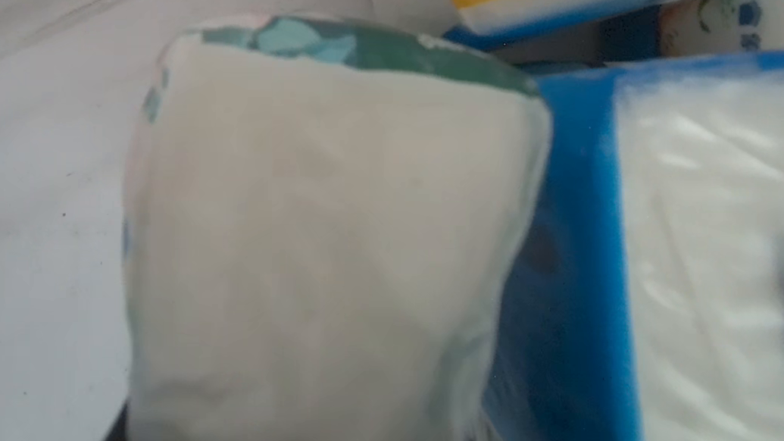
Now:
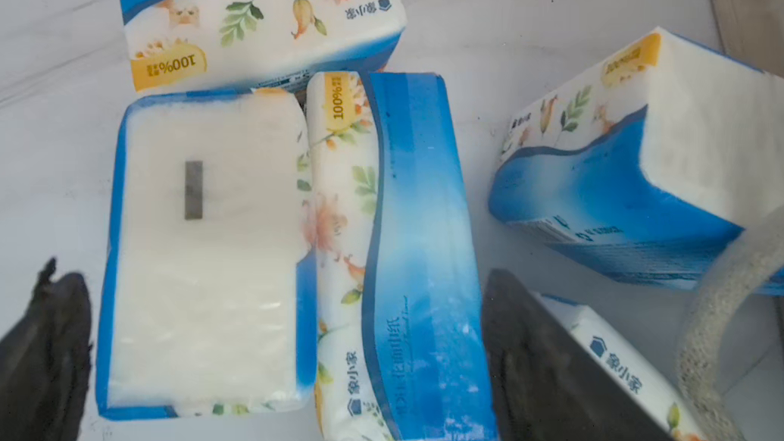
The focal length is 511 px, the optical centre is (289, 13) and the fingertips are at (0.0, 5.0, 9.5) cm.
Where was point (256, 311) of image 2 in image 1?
out of view
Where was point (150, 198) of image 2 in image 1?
[702, 315]
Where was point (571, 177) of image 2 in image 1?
out of view
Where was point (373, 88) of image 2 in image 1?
out of view
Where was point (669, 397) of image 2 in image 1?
out of view
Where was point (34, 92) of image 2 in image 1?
out of view
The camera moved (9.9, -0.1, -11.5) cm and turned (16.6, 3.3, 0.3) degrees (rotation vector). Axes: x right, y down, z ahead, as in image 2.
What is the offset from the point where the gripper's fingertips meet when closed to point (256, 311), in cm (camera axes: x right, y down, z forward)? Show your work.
Same point in image 1: out of view, so can't triangulate
Estimated depth ≈ 16.1 cm
Right of the camera ≈ -1.0 cm
Down from the camera ≈ 8.8 cm
From the fingertips = (right, down, depth) − fingertips = (-1.0, 8.8, 16.1) − (0.0, 5.0, 9.5) = (-1.0, 3.8, 6.6) cm
Between the fingers? no
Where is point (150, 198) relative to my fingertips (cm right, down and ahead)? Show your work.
Same point in image 1: (702, 315)
Lens distortion: small
Without the rotation = (702, 315) rotated by (-16.6, -3.3, -0.3) degrees = (754, 536)
Disparity in x = 754 − 150 = 604 px
Pixels from centre = 754 − 289 = 465 px
Depth = (focal length × move right − pixels from centre × move ahead) ÷ disparity = (511 × 9.9 − 465 × (-11.5)) ÷ 604 = (5058.9 − (-5347.5)) ÷ 604 = 10406.4 ÷ 604 = 17.2 cm
Right of the camera ≈ -4.7 cm
Down from the camera ≈ 5.8 cm
From the fingertips = (right, down, depth) − fingertips = (-4.7, 5.8, 17.2) − (0.0, 5.0, 9.5) = (-4.7, 0.8, 7.7) cm
Between the fingers? no
